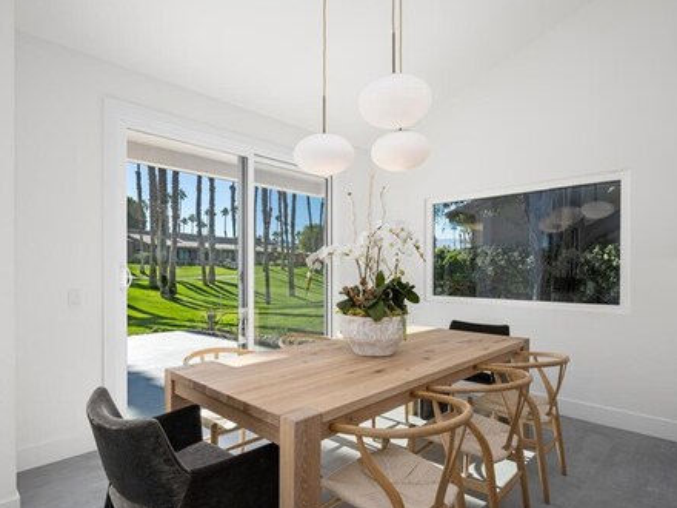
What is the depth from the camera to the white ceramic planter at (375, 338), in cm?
205.5
